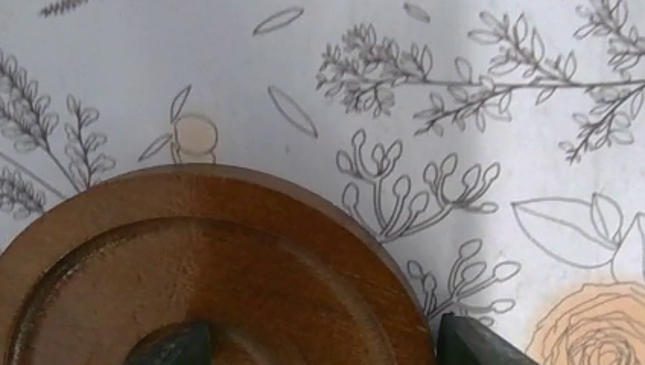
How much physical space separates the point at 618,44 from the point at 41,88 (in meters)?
0.121

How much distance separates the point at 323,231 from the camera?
0.136m

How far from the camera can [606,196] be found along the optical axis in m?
0.140

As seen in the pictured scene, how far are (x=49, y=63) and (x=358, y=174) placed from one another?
69mm

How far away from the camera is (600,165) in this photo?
0.139 meters

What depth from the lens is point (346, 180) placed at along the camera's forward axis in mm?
143

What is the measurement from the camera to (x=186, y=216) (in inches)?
5.39

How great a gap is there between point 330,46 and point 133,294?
6.7cm

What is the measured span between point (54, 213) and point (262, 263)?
0.148ft

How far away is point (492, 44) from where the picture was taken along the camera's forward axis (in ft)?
0.446

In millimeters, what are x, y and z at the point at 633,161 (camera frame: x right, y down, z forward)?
(66, -4, 139)

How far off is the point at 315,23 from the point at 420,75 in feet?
0.079

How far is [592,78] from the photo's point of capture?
5.35 inches

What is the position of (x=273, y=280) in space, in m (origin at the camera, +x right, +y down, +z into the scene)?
(-0.010, 0.021, 0.138)

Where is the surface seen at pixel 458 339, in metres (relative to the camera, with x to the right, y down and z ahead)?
(0.027, 0.031, 0.127)

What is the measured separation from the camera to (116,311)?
5.59 inches

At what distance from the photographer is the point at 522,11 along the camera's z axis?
134mm

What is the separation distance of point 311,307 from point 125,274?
4.1cm
